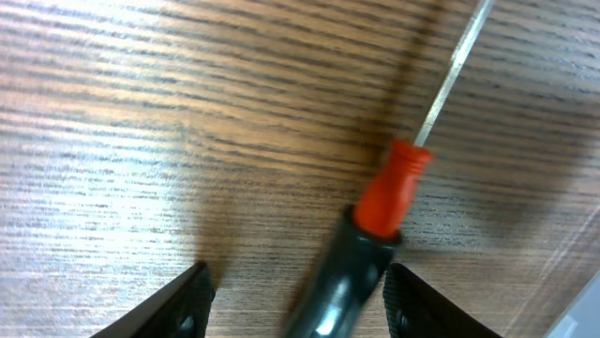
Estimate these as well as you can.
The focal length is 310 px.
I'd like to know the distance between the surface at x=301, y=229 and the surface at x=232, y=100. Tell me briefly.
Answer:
4.3 centimeters or so.
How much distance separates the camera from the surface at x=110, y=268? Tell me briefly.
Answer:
Close to 9.2 centimeters.
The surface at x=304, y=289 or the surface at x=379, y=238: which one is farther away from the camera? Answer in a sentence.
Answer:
That's the surface at x=304, y=289.
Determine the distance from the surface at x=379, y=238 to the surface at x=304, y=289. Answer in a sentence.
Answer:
My estimate is 3.6 centimeters.
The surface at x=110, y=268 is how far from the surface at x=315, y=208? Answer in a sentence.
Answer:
I'd say 6.5 centimeters.
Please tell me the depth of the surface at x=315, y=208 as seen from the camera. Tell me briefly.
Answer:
8.9 centimeters from the camera.
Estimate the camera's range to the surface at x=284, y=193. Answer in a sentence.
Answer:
It's 8.6 centimeters away.
